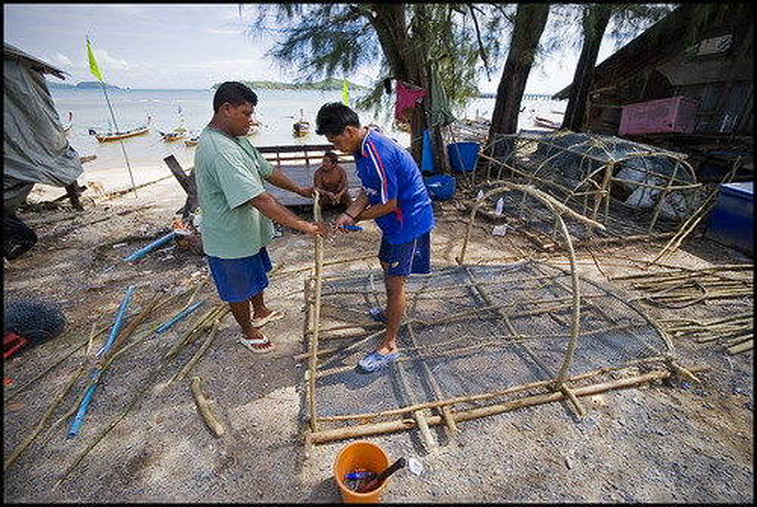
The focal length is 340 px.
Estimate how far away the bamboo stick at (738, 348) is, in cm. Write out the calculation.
Endpoints: (727, 353), (753, 344)
Real span ≈ 27.1 cm
Span in the image = √((753 - 727)² + (353 - 344)²) = 28 px
Distance from the camera = focal length · real span / span in the image = 340 · 27.1 / 28 = 329.1 cm
